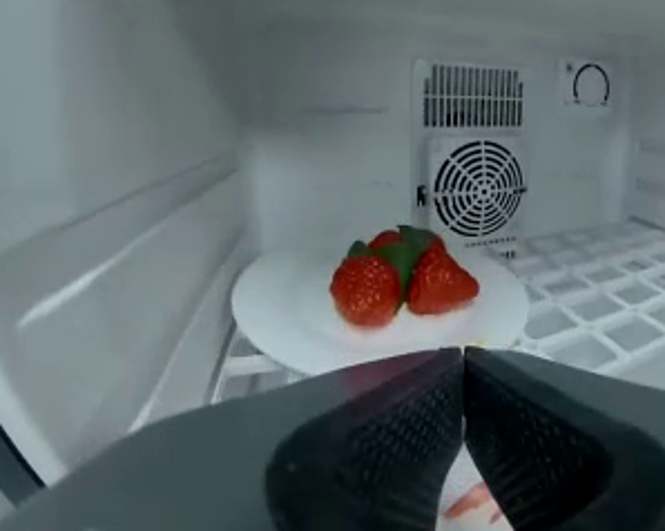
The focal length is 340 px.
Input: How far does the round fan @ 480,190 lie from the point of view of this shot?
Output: 24.0 centimetres
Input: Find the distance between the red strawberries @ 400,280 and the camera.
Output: 15.8 centimetres
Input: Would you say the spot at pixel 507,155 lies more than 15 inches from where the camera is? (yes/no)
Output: no
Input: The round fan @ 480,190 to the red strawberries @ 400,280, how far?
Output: 13.2 centimetres
